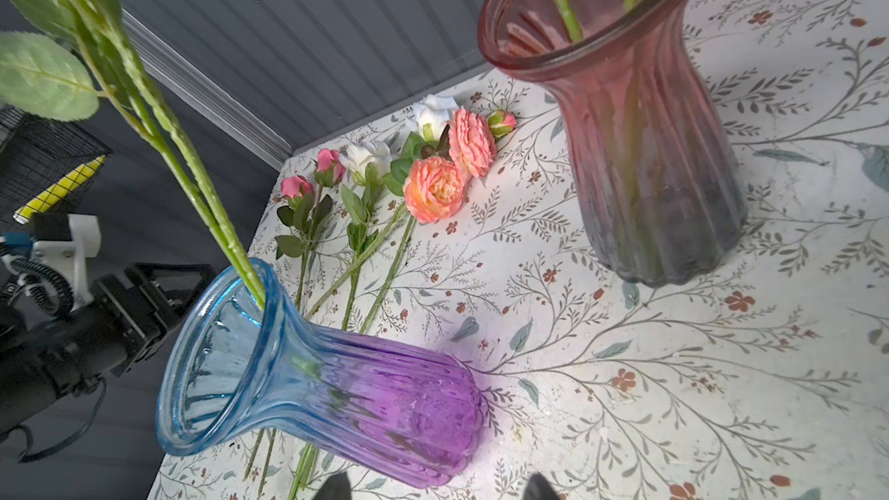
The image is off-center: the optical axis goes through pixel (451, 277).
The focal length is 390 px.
Q1. Quick one: the pink rose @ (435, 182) relative to the gripper fingertips, in centimetres, axes x forward, y right, z down?
A1. [33.7, 0.0, -14.8]

Q2. Tell me the x, y, z offset in centimetres from the gripper's fingertips to the red vase, along camera axes x forward, y right, z down.
A2. [10.6, 11.4, -10.7]

